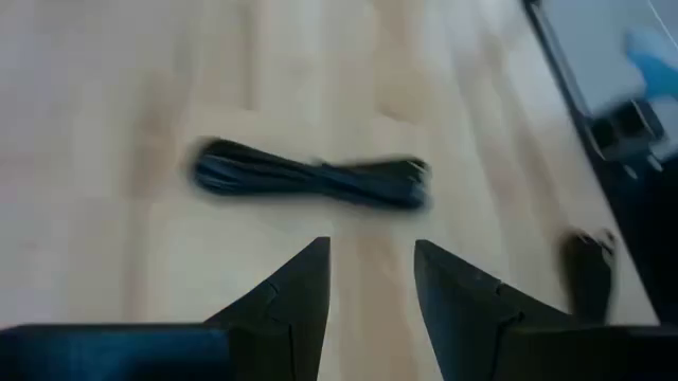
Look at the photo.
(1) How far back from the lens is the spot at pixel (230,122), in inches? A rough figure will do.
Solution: 8
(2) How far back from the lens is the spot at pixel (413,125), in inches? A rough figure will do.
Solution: 11
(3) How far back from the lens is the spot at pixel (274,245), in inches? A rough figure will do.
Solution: 8
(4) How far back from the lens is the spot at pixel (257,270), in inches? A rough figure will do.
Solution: 7
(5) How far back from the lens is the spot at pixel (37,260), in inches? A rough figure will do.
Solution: 6
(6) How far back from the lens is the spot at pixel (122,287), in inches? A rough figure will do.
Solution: 6
